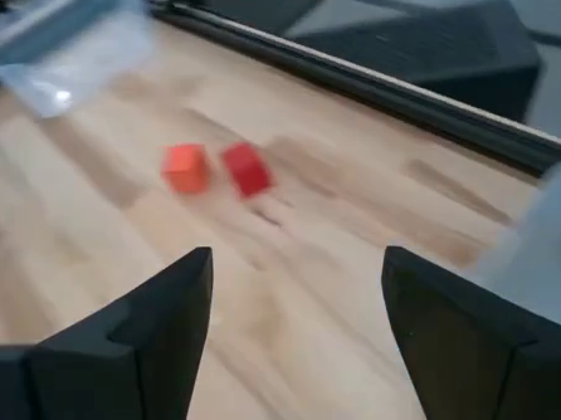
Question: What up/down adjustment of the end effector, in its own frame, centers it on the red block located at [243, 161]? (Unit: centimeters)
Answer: 3.9 cm down

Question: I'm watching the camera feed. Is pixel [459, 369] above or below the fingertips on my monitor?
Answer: Below

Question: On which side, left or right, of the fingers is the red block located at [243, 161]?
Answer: Left

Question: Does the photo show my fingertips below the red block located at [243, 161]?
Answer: Yes

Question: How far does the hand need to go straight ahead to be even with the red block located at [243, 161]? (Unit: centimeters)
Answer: 24.5 cm

